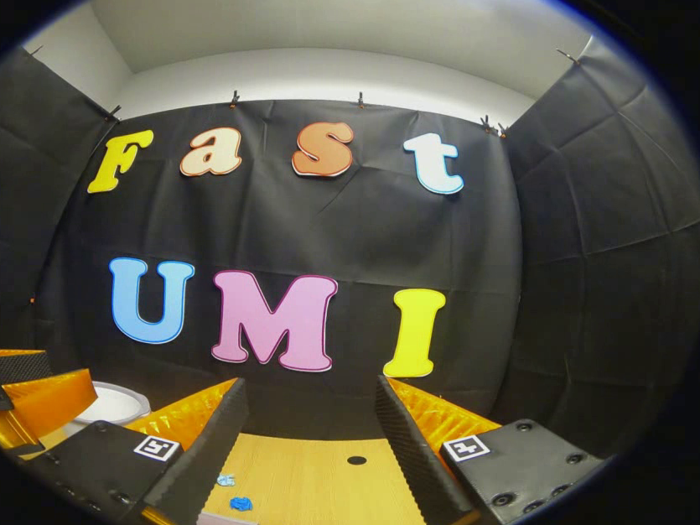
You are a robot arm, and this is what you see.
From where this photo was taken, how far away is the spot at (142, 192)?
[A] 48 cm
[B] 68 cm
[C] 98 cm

B

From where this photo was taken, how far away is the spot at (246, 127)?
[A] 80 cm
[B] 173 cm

A

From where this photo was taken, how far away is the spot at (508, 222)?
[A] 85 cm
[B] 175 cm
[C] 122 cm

A

